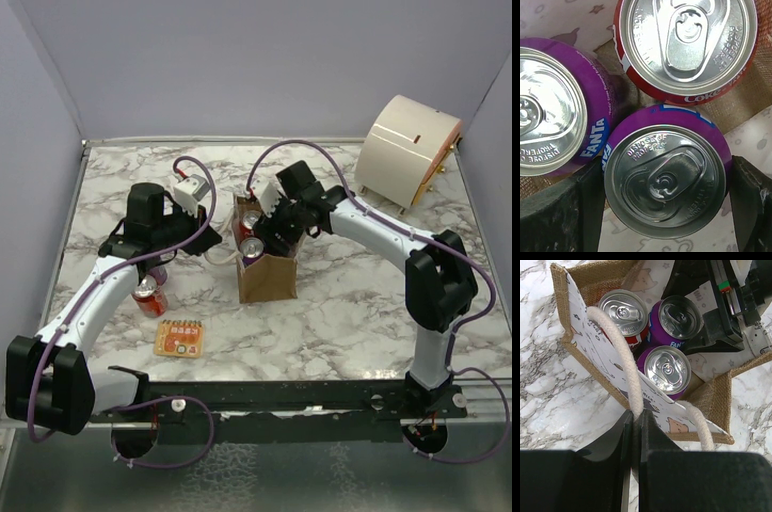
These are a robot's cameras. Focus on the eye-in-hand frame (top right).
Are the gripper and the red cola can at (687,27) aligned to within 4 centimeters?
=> no
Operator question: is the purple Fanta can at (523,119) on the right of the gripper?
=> no
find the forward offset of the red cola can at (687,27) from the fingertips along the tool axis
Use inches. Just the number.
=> 0.6
